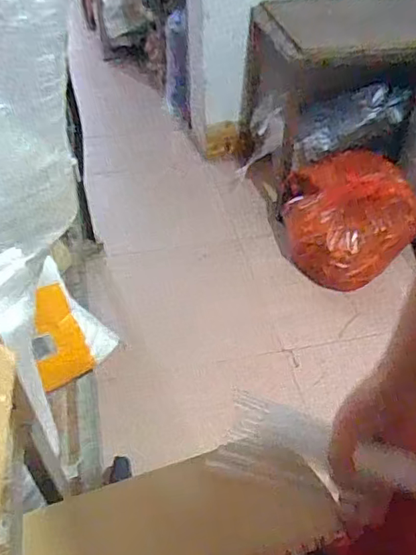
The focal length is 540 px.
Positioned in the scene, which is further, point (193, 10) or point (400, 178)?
point (193, 10)

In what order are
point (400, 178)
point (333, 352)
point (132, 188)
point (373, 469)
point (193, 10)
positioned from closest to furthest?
point (373, 469)
point (333, 352)
point (400, 178)
point (193, 10)
point (132, 188)

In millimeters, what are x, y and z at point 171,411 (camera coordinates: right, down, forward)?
(-93, 346, 1360)

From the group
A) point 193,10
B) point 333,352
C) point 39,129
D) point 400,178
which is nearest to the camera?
point 39,129

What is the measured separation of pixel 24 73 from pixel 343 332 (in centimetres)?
129.5

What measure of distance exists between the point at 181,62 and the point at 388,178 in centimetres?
125.8

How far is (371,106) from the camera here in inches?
69.05

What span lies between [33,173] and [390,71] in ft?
5.224

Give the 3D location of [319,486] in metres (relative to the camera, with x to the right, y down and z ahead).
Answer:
(0.097, 0.183, 0.450)

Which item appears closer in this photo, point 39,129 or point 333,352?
point 39,129

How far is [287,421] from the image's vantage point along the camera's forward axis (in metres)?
0.489

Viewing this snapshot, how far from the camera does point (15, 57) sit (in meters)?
0.352

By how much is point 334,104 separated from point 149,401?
110.7 cm

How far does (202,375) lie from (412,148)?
3.177ft

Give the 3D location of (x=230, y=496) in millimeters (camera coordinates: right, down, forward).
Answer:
(20, 194, 458)

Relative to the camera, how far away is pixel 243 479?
464 millimetres

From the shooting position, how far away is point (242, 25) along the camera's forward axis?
6.816ft

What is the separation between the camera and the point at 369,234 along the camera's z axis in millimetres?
1608

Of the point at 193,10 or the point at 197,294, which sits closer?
the point at 197,294

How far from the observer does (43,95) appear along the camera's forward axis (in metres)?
0.378

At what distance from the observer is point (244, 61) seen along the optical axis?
2.210 meters

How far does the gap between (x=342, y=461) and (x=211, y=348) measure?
3.328 feet

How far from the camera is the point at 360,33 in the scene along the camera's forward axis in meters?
1.689
